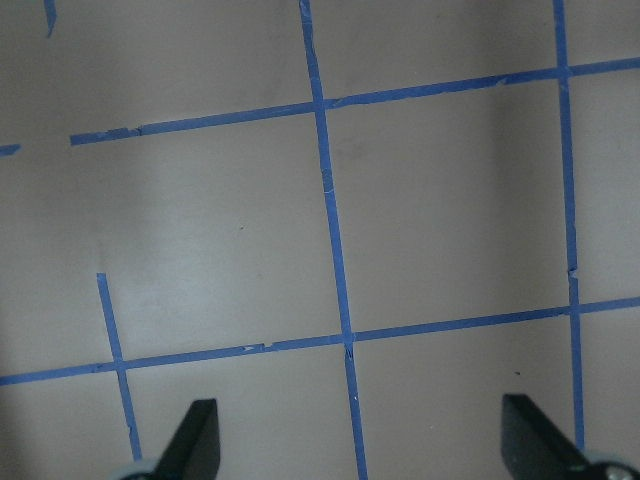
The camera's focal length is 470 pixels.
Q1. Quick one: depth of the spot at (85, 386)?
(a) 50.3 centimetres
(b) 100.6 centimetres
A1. a

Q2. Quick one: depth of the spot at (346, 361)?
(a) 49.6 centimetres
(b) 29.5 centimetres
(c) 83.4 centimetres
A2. a

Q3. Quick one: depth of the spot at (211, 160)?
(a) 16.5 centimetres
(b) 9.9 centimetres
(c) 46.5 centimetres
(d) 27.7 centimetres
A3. c

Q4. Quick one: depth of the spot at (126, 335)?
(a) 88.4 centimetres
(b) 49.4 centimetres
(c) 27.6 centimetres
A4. b

